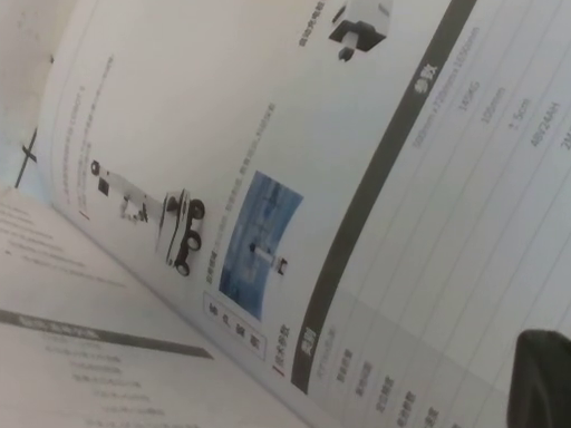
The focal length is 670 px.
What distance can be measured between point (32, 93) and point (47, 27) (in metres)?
0.04

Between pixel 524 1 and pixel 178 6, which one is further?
pixel 178 6

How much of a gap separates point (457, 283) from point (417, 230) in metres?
0.02

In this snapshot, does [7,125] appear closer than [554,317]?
No

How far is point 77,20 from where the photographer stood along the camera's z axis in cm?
33.3

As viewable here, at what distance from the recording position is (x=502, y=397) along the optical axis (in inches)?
7.30

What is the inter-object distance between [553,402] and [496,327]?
0.344 feet

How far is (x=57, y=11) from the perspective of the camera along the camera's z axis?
1.109 ft

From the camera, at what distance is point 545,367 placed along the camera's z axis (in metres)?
0.10

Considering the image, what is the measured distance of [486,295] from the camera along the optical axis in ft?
0.62

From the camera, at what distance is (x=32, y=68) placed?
34.4cm

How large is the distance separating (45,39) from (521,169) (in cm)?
25.2

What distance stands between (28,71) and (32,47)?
0.042 ft

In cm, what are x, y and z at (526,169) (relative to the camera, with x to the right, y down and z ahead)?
(6.7, -1.2, 18.7)

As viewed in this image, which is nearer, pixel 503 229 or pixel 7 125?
pixel 503 229

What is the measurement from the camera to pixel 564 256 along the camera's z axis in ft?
0.59

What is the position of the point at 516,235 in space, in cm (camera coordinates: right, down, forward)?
(6.4, 0.6, 18.7)

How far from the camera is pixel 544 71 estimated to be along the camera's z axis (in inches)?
7.43

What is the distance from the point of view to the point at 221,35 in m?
0.27

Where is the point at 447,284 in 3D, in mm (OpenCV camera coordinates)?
(48, 21, 197)

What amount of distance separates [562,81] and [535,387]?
4.57 inches
